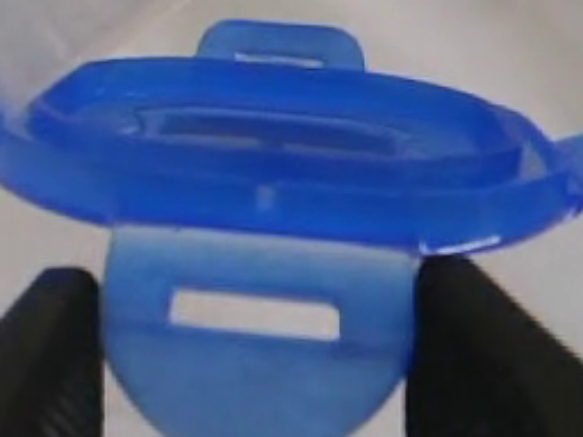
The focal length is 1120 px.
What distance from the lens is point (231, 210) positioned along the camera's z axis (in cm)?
11.3

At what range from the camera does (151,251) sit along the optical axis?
11.4 cm

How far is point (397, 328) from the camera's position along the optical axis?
0.375 feet

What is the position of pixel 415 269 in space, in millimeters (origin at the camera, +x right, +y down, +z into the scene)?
(12, 5, 114)

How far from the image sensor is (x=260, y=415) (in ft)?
0.38

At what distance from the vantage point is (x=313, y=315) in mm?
114

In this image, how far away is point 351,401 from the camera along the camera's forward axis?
116mm

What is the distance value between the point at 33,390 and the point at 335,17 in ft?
1.47

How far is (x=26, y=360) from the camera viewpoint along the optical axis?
94 mm

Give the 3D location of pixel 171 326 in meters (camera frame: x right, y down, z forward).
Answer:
(-0.012, 0.011, 0.114)

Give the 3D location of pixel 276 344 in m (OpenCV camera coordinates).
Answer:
(-0.002, 0.012, 0.115)

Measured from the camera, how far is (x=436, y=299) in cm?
10.9

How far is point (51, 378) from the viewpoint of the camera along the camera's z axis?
9.6 centimetres
